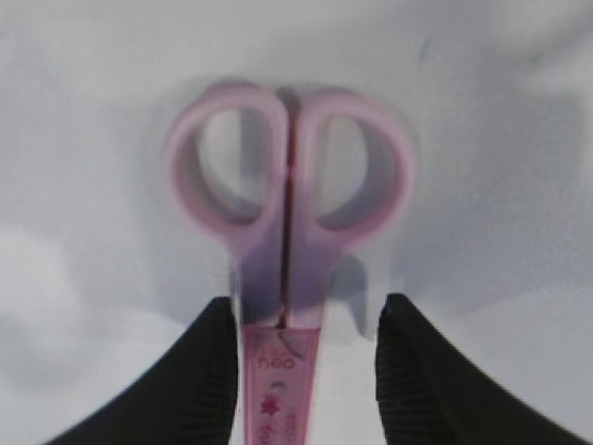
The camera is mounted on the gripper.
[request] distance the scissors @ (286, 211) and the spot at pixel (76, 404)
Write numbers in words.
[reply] Seven centimetres.
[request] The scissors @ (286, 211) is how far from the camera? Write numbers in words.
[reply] Twelve centimetres.
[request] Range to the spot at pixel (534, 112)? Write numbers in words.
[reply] Eleven centimetres.
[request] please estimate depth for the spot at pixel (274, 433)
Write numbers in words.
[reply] Fourteen centimetres.
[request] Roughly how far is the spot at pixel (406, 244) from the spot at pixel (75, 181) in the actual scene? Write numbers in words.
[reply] Seven centimetres.
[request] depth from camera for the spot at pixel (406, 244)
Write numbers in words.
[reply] Twelve centimetres.
